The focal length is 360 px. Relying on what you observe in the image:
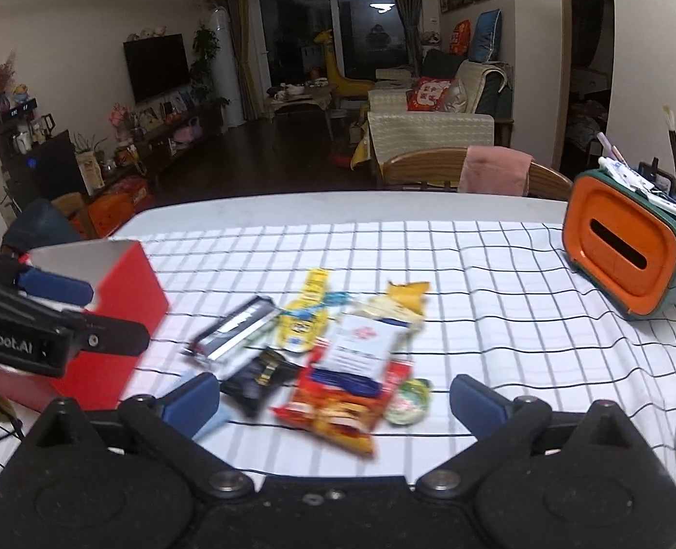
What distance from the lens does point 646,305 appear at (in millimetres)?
311

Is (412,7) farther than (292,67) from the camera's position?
No

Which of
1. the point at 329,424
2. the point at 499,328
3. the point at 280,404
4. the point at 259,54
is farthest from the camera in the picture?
the point at 259,54

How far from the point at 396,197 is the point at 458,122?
1.408m

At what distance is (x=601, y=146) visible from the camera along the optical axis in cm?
247.8

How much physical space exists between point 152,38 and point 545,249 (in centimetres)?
409.4

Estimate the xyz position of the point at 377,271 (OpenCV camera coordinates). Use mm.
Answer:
(51, -5, 470)

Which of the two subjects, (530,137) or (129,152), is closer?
(530,137)

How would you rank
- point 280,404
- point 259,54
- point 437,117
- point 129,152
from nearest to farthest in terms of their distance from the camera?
point 280,404
point 437,117
point 129,152
point 259,54

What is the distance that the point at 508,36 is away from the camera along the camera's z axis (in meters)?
1.573

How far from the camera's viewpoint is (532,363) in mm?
325

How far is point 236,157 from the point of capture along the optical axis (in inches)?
126.87

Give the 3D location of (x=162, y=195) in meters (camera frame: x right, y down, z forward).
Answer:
(-1.459, -0.677, 2.722)

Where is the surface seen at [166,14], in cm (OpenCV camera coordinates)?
(-191.1, -296.6, 294.9)

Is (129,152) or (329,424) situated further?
(129,152)

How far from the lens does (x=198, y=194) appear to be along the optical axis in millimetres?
2604

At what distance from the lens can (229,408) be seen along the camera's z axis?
317 mm

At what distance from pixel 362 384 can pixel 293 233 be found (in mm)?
332

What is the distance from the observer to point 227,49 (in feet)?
12.552

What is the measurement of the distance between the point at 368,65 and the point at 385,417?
4.813 meters

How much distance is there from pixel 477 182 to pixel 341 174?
1.892 m

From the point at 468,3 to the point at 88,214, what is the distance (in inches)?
118.01

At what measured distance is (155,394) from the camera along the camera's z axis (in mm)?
336
